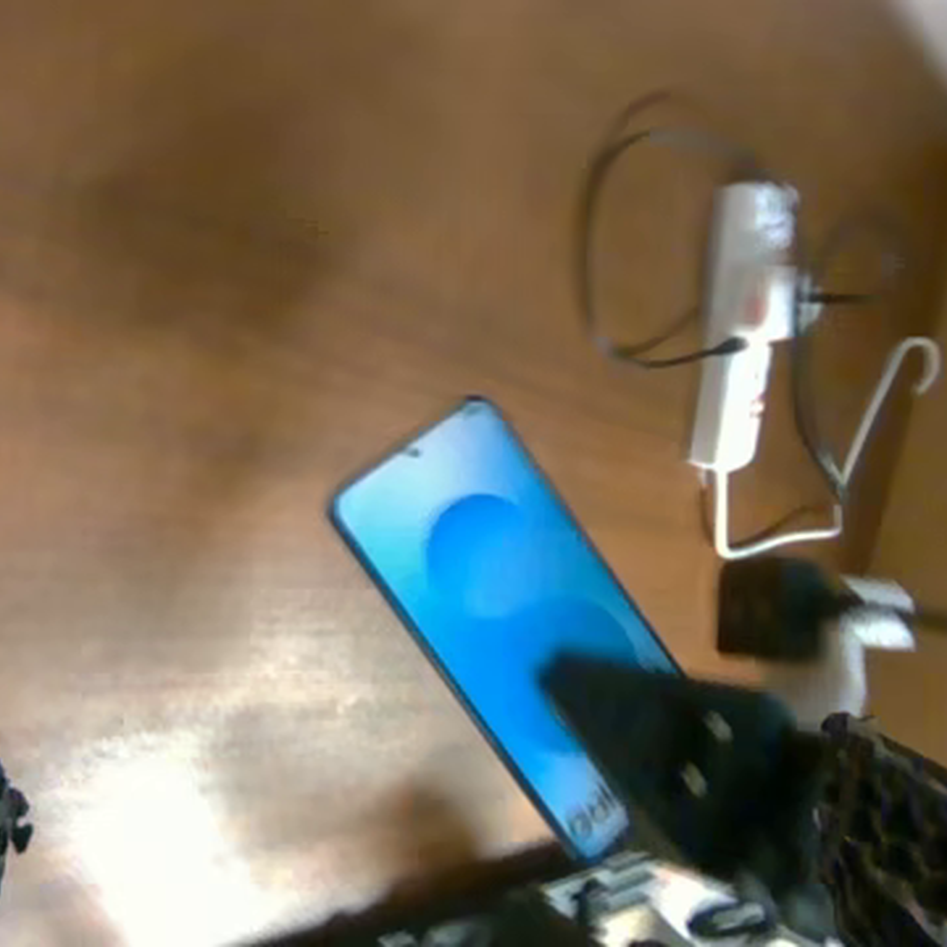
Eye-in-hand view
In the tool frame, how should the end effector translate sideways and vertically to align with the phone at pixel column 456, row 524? Go 13 millimetres right and 77 millimetres down.
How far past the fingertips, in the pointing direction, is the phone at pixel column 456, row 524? Roughly 194 millimetres ahead of the tips.
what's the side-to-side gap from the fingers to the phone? 13 millimetres right.
